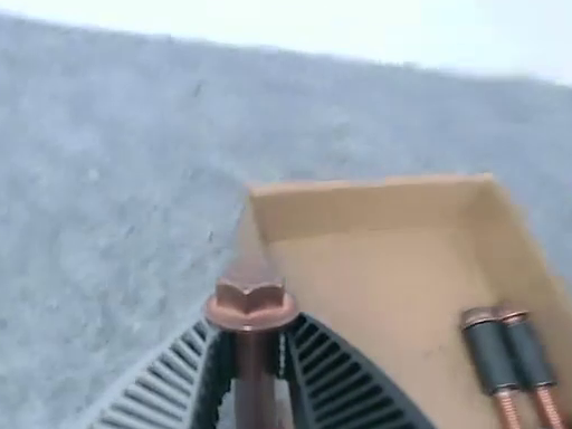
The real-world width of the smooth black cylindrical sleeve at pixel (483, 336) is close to 0.7 in.
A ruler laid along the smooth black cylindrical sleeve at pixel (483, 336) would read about 1.3 in.
